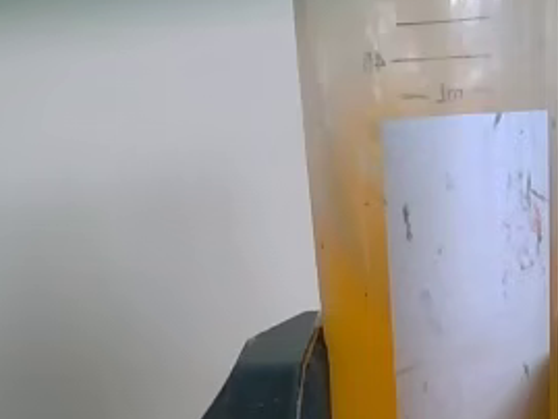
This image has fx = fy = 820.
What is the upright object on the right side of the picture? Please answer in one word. Tube
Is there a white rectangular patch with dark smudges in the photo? Yes, there is a white rectangular patch with dark smudges.
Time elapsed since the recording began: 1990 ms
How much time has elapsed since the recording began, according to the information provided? 1990 ms
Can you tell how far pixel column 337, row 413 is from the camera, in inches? approx. 3.5 inches
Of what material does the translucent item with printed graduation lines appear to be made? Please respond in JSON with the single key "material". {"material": "plastic"}
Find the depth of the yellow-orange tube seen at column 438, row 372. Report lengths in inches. approx. 3.1 inches
